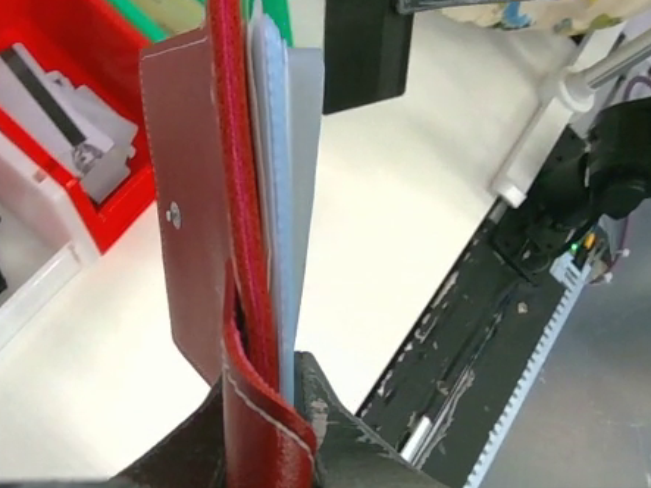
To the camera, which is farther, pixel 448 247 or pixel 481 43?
pixel 481 43

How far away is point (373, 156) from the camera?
1.961 feet

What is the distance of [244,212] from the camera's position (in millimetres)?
84

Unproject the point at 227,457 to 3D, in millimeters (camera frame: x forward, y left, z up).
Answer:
(80, 13, -28)

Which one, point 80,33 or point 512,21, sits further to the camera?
point 512,21

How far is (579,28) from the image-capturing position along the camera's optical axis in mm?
720

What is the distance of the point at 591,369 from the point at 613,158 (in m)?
0.22

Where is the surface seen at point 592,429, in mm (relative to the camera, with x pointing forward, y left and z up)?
(631, -262, -184)

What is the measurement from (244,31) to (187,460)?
0.187 ft

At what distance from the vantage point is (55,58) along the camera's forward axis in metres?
0.47

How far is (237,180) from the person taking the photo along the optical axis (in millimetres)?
84

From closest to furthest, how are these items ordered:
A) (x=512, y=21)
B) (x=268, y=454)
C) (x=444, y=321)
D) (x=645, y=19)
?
1. (x=268, y=454)
2. (x=444, y=321)
3. (x=512, y=21)
4. (x=645, y=19)

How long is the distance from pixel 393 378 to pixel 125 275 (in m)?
0.24

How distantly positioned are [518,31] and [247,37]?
0.74m

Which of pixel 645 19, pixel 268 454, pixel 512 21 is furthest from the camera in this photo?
pixel 645 19

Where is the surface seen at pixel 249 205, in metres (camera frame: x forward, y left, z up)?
(0.084, 0.010, 0.005)

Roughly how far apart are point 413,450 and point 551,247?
265mm

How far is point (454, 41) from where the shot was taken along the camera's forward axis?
0.70 m

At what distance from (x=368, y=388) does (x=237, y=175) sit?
462 mm

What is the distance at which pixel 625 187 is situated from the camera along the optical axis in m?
0.57

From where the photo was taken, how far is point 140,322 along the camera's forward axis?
1.475ft

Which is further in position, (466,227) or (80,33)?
(466,227)

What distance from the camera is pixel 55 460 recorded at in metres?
0.40
